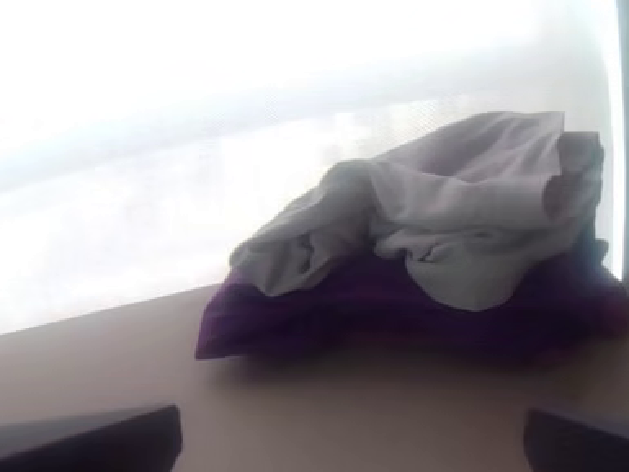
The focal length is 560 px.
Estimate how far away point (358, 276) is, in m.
0.364
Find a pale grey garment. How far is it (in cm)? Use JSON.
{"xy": [468, 204], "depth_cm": 30.2}
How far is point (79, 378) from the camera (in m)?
0.406
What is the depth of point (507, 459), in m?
0.266
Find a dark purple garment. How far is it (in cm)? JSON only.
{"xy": [370, 306], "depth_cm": 35.4}
